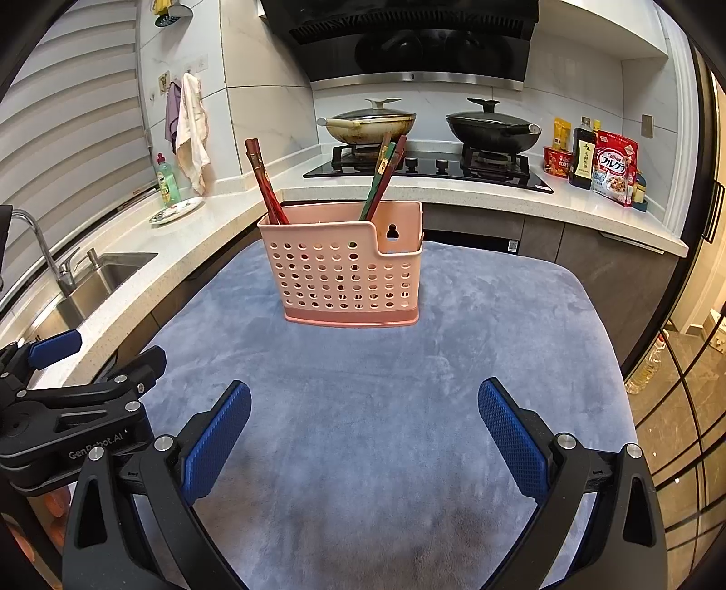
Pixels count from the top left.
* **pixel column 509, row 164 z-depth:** 769 mm
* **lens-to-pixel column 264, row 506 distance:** 195 mm
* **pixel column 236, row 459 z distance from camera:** 230 mm
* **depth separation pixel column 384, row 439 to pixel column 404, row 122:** 520 mm
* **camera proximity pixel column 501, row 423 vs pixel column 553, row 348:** pixel column 501, row 423
